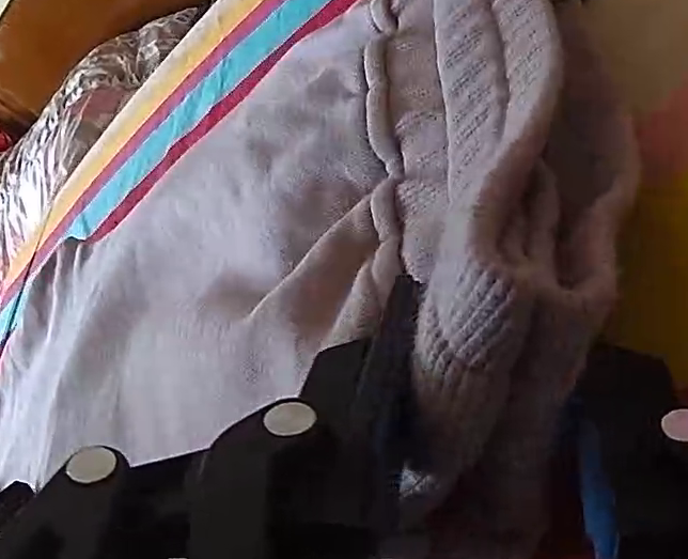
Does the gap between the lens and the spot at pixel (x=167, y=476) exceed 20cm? no
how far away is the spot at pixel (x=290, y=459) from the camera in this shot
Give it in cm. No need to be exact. 9cm
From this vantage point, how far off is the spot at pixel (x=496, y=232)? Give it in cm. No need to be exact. 11cm
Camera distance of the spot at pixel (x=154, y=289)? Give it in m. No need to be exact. 0.29m
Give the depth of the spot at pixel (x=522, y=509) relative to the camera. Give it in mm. 113mm
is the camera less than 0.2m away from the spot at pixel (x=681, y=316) yes
